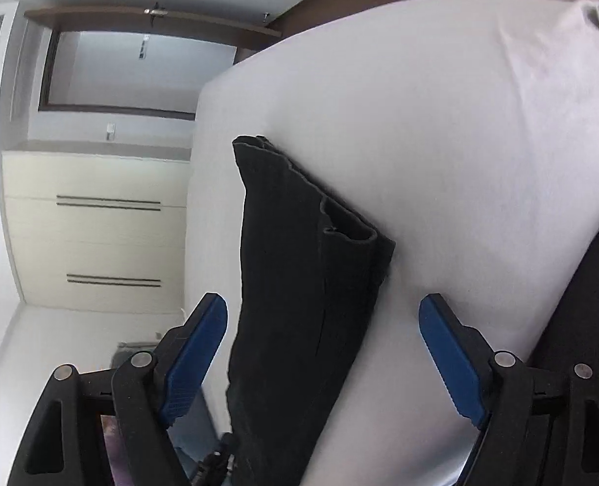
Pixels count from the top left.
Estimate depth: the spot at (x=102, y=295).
about 2.30 m
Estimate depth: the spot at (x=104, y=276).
about 2.24 m
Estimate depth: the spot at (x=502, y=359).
about 0.07 m
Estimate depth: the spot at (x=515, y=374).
about 0.06 m
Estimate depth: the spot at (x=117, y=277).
about 2.30 m
